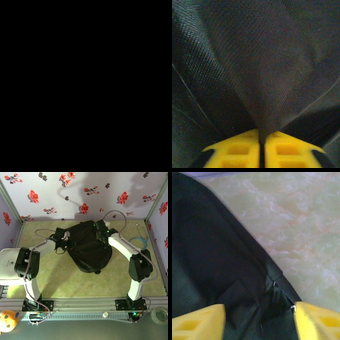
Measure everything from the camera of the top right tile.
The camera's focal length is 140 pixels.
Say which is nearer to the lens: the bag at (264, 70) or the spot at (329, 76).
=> The bag at (264, 70)
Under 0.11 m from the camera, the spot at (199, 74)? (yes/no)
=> Yes
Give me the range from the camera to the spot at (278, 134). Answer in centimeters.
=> Around 7.9 cm
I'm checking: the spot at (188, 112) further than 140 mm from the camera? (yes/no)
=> No
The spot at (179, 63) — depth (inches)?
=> Around 3.0 in
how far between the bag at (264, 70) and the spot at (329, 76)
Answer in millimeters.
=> Around 67 mm
